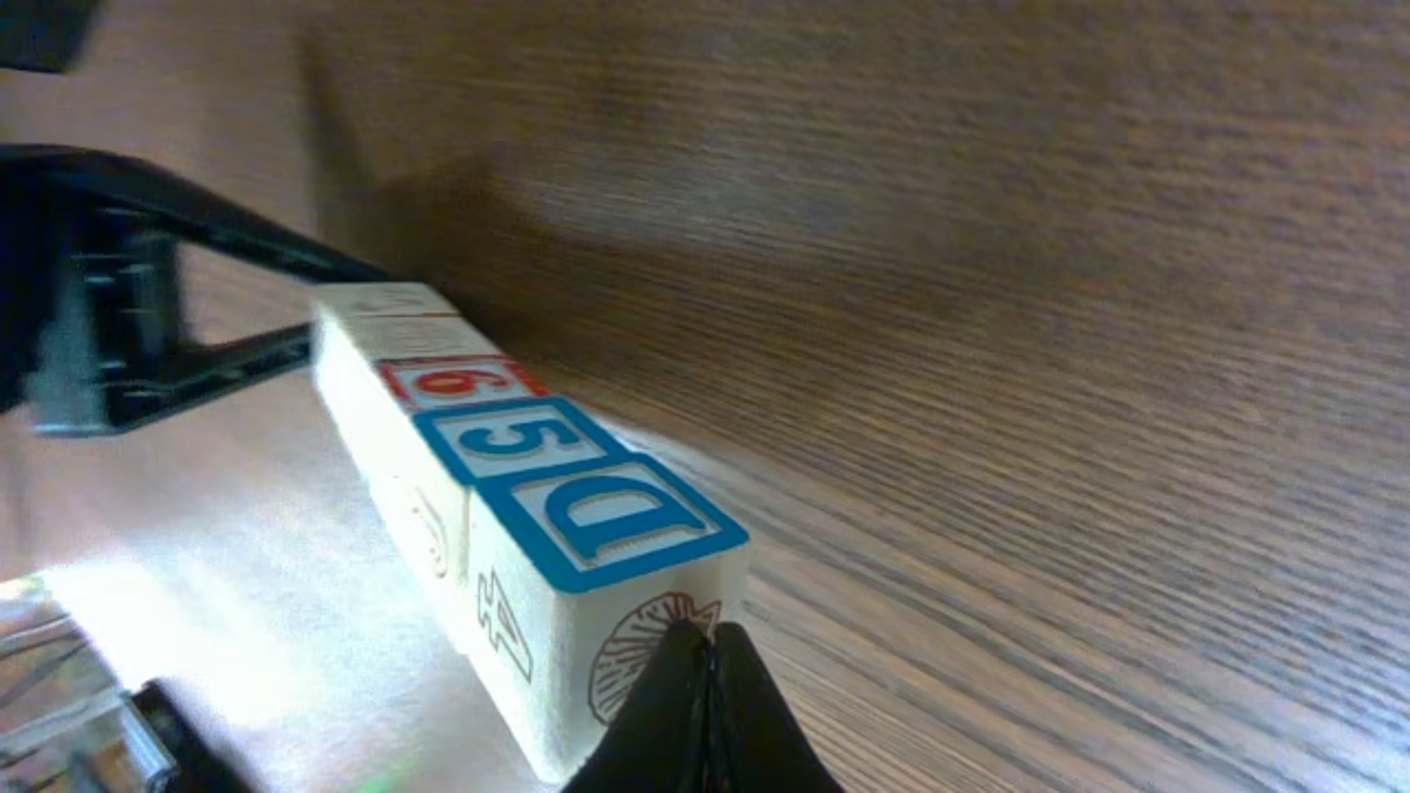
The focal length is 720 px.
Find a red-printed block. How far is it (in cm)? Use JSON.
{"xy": [468, 377], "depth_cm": 14.7}
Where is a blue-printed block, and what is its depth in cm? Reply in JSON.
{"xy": [496, 439], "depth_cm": 12.4}
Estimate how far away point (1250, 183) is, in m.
0.094
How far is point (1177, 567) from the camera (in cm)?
10.9
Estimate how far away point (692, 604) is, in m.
0.096
